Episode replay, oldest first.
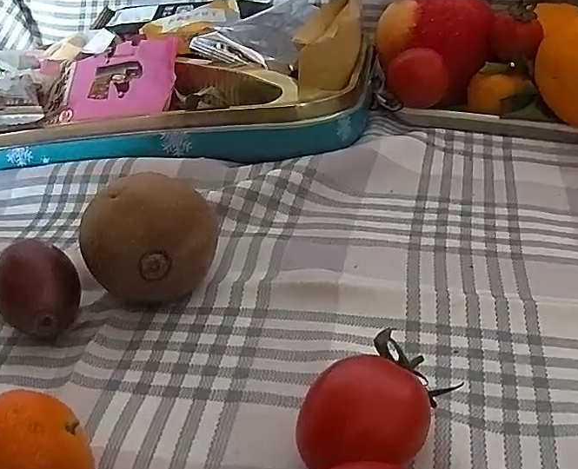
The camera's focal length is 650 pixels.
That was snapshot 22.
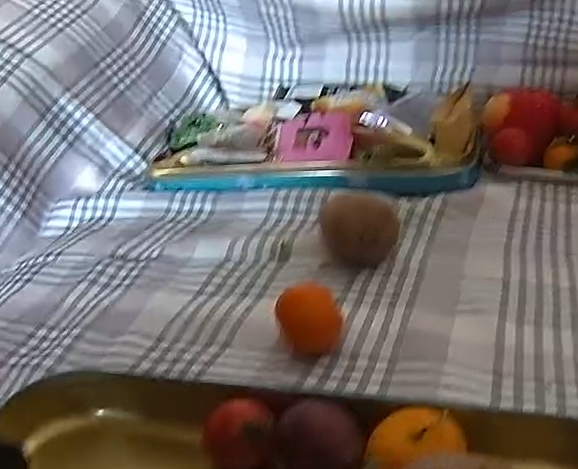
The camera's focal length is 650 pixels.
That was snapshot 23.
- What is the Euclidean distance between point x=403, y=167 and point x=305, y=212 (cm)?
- 8.8 centimetres.
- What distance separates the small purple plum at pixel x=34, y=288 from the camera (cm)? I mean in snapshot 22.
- 22.6 centimetres.
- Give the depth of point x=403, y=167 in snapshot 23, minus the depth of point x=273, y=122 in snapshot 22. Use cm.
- 19.3 centimetres.
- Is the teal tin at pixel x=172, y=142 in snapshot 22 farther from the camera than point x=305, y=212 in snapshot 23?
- No.
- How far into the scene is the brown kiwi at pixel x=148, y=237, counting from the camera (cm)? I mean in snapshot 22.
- 23.1 centimetres.
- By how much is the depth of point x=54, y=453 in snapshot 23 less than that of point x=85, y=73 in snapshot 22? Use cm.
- 6.0 centimetres.
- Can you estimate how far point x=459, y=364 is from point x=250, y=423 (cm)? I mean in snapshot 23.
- 11.6 centimetres.
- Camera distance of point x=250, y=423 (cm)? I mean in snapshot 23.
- 28.4 centimetres.
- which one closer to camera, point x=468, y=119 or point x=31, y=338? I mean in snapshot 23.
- Point x=31, y=338.
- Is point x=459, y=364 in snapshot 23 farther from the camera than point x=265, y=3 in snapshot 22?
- No.
